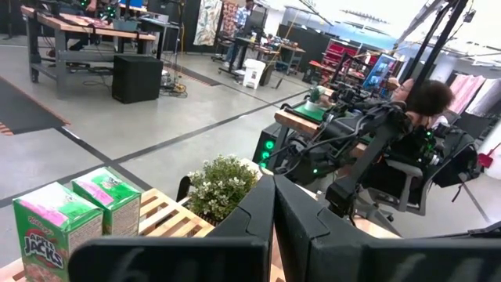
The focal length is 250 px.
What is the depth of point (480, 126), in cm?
368.6
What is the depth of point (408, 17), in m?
4.588
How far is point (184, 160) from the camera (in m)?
2.502
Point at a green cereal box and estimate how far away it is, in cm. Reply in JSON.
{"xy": [58, 218], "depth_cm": 24.3}
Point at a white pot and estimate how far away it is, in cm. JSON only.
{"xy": [311, 106], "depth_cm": 217.5}
